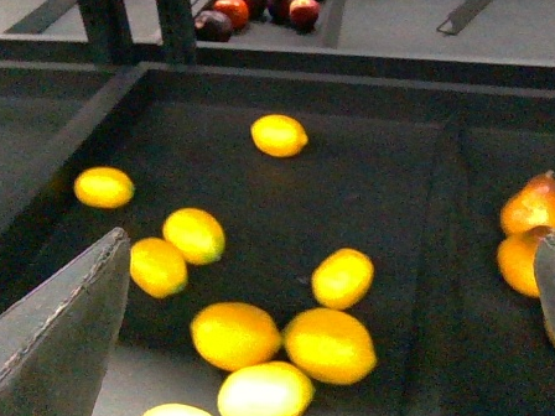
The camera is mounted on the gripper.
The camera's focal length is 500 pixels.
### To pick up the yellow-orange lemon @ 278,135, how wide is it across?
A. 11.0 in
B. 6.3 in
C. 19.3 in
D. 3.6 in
D

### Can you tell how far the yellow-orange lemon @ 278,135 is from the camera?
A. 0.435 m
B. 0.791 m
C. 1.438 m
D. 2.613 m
B

